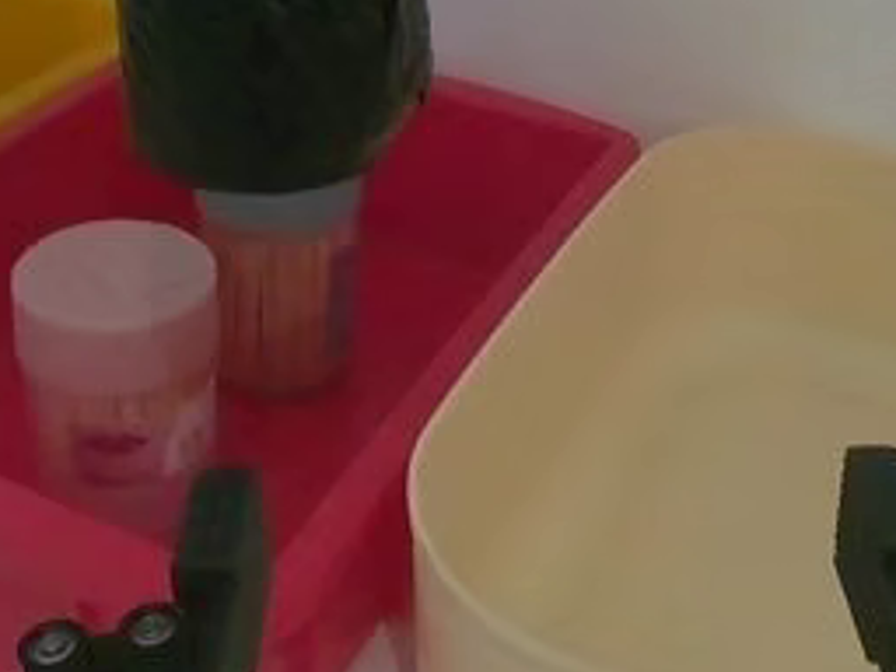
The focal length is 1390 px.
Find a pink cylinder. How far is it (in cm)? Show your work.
Pixel: (117, 327)
Edge pixels: (29, 379), (215, 379)
Apparent size = 215 − 29 = 186 px
Actual size ≈ 4.4 cm
Depth = focal length × actual size ÷ apparent size = 1390 × 4.4 ÷ 186 = 32.9 cm
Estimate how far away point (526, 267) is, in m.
0.38
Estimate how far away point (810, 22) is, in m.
0.45
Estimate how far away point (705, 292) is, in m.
0.47
